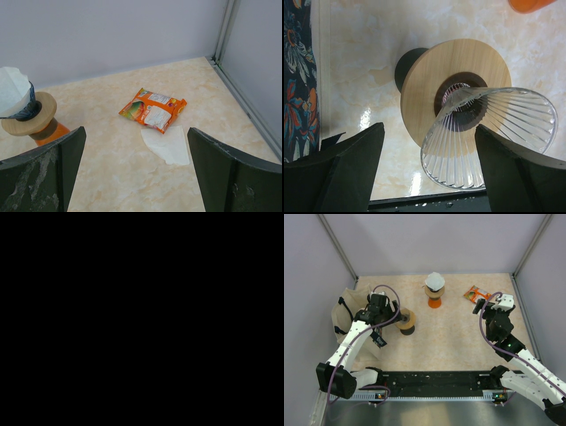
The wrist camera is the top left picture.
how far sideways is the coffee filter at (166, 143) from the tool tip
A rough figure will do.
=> right 7 centimeters
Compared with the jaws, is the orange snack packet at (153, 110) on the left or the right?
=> right
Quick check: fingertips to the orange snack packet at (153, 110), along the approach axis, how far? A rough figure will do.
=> ~23 centimeters
